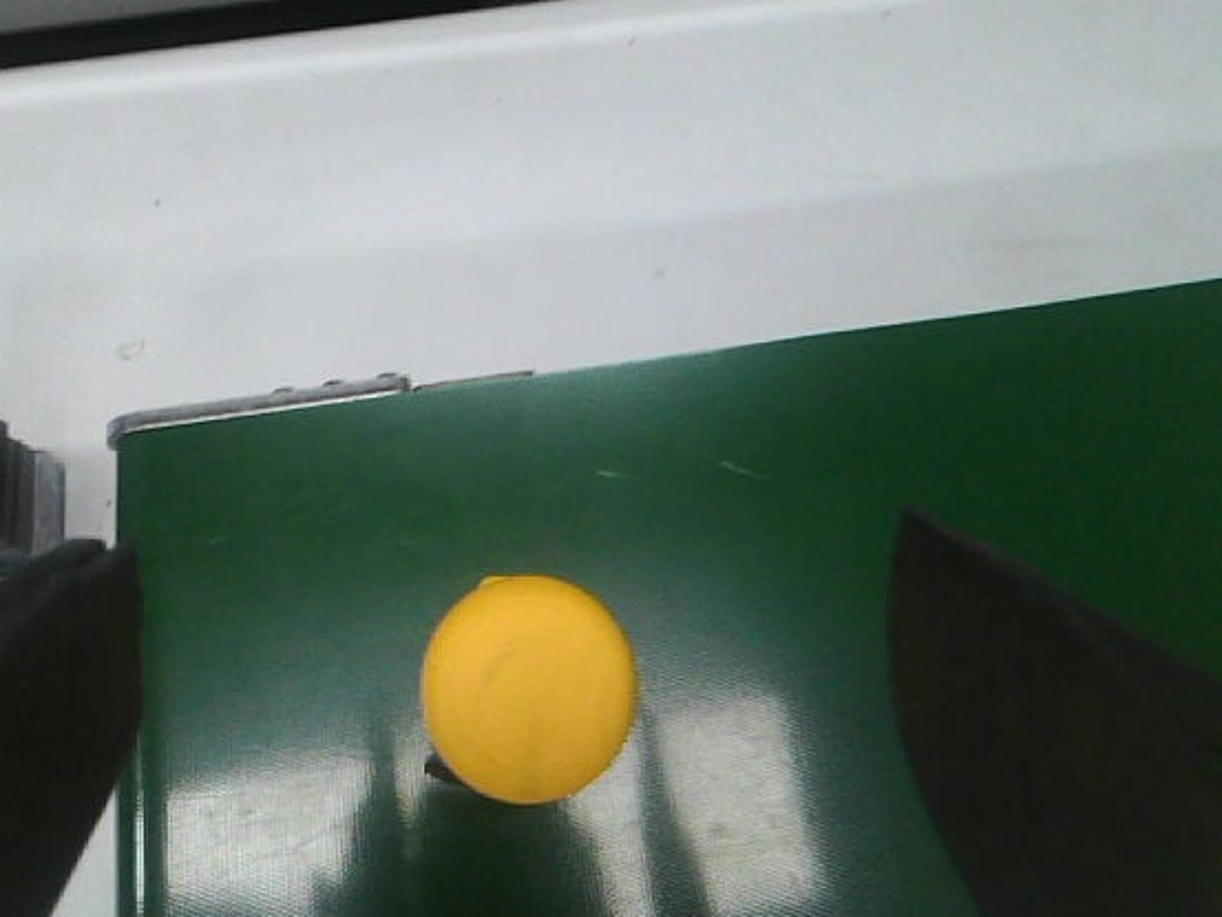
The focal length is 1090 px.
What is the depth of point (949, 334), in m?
0.289
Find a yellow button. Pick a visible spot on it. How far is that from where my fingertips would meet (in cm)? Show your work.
Where the fingertips would meet: pixel (512, 671), depth ≈ 11.6 cm
Yellow button: pixel (527, 672), depth ≈ 16.6 cm
Ahead = object depth − fingertip depth = 16.6 − 11.6 = 5.0 cm
Right of the fingertips ≈ 0.2 cm
Down from the fingertips ≈ 1.4 cm
Total distance = √(ahead² + right² + down²) = √(5.0² + 0.2² + 1.4²) = 5.2 cm
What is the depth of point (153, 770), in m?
0.255
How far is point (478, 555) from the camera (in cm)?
27.1
